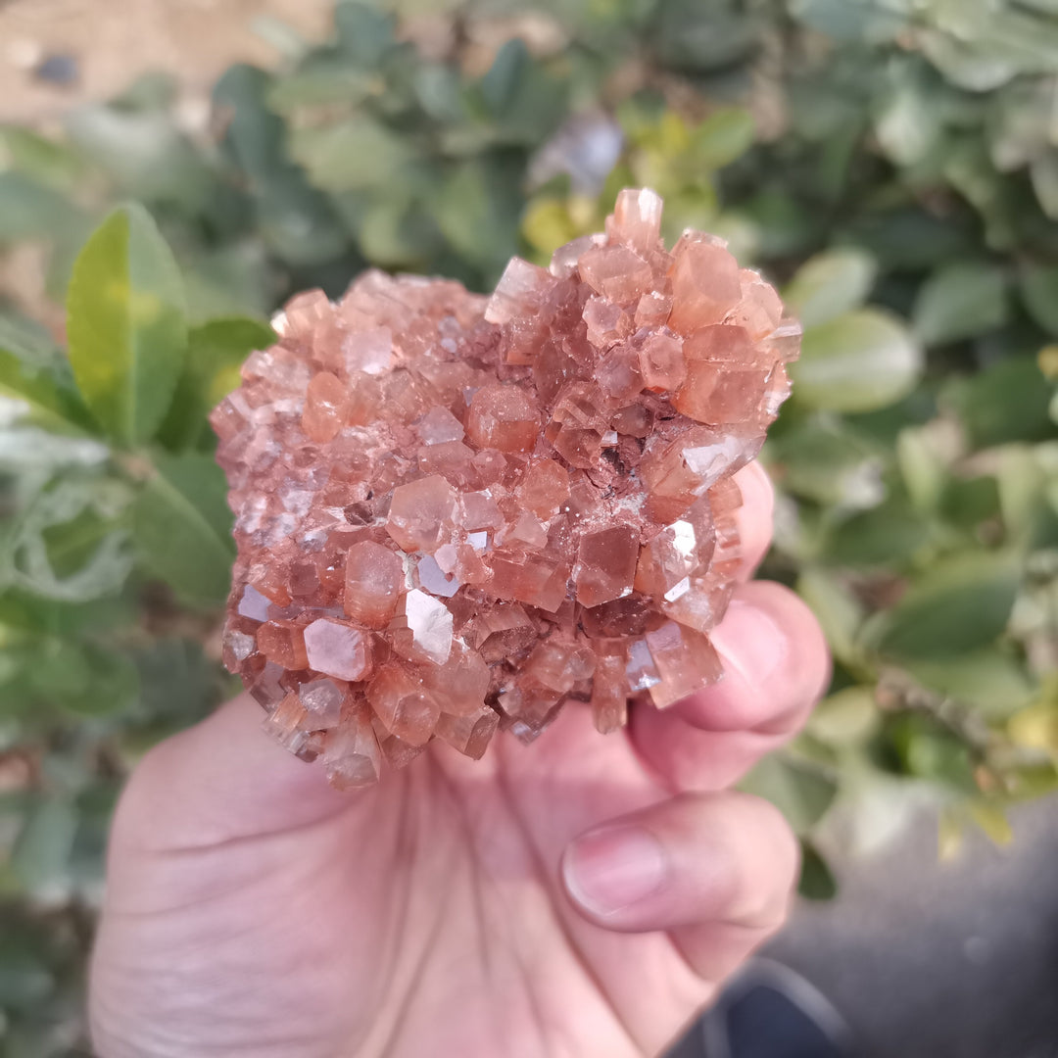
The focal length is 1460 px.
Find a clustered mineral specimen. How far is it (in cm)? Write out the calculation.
Pixel: (495, 494)
Opposite edges: (246, 680), (770, 287)
Apparent size = sqrt((770 - 246)**2 + (680 - 287)**2) = 655 px
Actual size ~ 7.0 cm
Distance = focal length * actual size / apparent size = 1460 * 7.0 / 655 = 15.6 cm
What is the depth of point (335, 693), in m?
0.154
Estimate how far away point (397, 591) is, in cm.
15.1
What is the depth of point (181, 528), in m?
0.178
